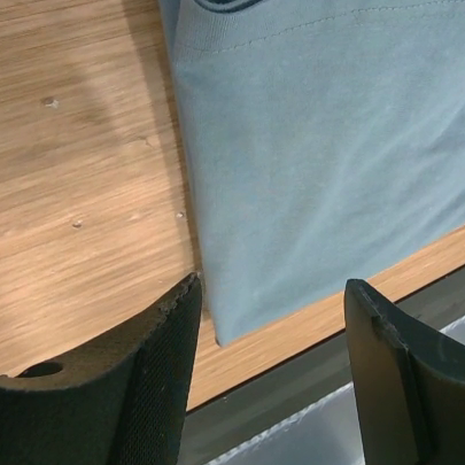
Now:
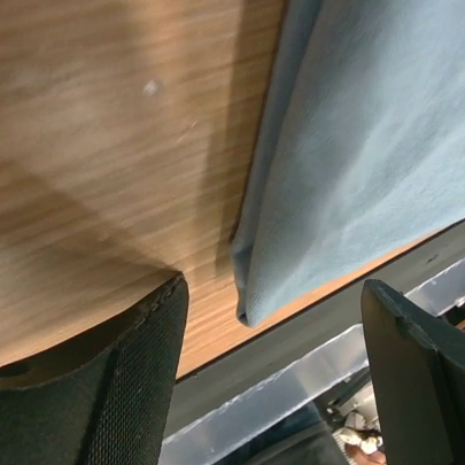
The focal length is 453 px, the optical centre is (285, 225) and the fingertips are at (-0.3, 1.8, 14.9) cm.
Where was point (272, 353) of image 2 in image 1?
[286, 388]
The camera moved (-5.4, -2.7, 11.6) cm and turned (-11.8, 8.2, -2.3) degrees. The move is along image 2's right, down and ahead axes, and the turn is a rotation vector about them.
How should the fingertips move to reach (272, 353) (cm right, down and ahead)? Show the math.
In image 1: (286, 388)
Lens distortion: small
Corrected for the turn = (286, 388) rotated by (11.8, -8.2, 2.3) degrees = (218, 288)
Disparity in y = 288 - 353 = -65 px
Pixels from centre = 288 - 225 = 63 px
Depth = (focal length × move down - pixels from centre × move ahead) / disparity = (453 × (-2.7) - 63 × 11.6) / (-65) = (-1223.1 - 730.8) / (-65) = -1953.9 / (-65) = 30.1 cm
Right of the camera = (x - centre x) × depth / focal length = (272 - 285) × 30.1 / 453 = -0.9 cm
Down from the camera = (y - centre y) × depth / focal length = (353 - 225) × 30.1 / 453 = 8.5 cm
From the fingertips = (right, down, depth) - fingertips = (-0.9, 8.5, 30.1) - (-0.3, 1.8, 14.9) = (-0.6, 6.7, 15.2) cm
Between the fingers? no
